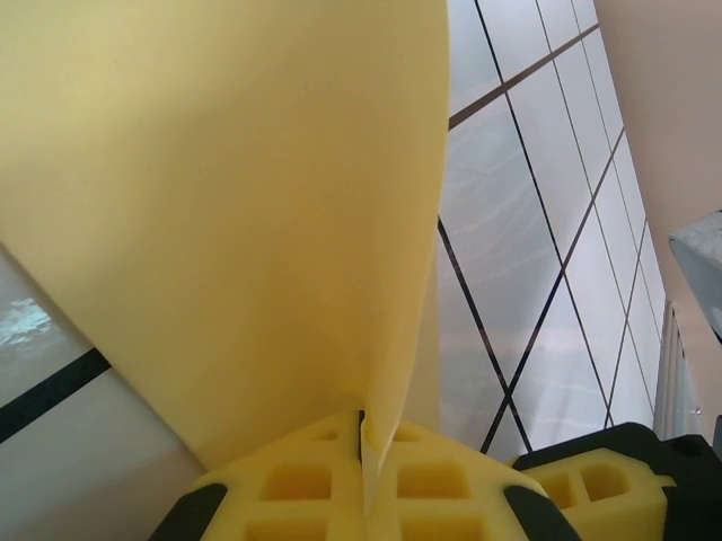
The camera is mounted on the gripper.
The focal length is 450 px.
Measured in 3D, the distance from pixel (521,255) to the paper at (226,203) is 5.9 inches.
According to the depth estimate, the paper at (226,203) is 3.4 inches from the camera.
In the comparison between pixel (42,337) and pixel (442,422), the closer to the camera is pixel (42,337).
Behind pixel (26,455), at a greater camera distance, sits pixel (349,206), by 2.0 inches.
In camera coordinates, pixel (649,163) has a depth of 18.4 inches.
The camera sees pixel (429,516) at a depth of 2.3 inches.
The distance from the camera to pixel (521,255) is 7.9 inches.
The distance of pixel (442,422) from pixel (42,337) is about 4.3 inches.
